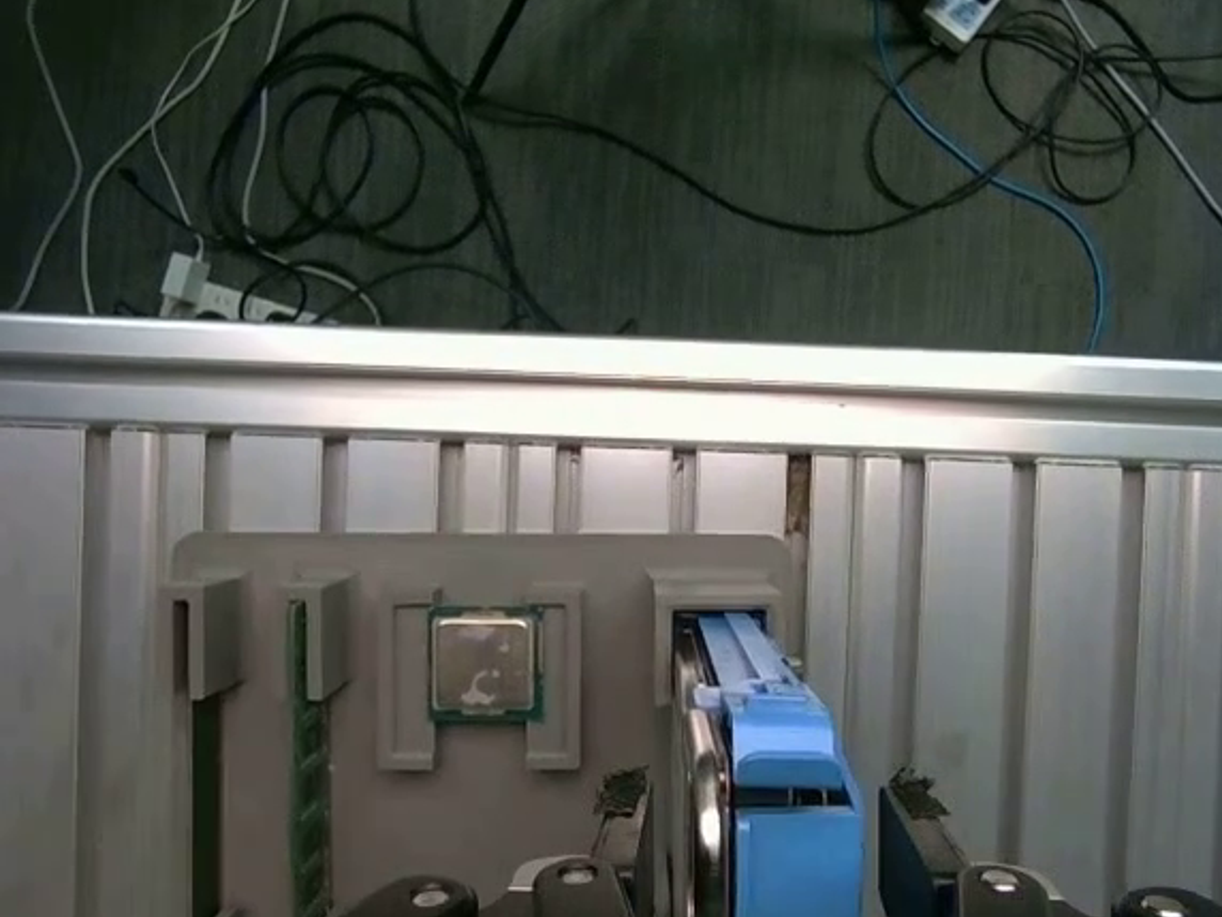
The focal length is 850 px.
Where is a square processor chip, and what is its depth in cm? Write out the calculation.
Position in the image: (486, 667)
Edge pixels: (430, 663), (539, 663)
Size in the image = 539 − 430 = 109 px
True size ≈ 3.5 cm
Distance from the camera = focal length × true size ÷ size in the image = 850 × 3.5 ÷ 109 = 27.3 cm
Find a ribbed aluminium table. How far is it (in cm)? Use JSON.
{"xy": [1069, 644], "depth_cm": 29.8}
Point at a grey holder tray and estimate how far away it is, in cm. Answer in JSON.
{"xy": [601, 569], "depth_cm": 28.3}
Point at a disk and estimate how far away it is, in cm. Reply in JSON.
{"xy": [785, 826], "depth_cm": 13.3}
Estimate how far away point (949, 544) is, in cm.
29.6
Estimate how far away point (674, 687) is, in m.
0.235
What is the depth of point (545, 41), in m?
1.123
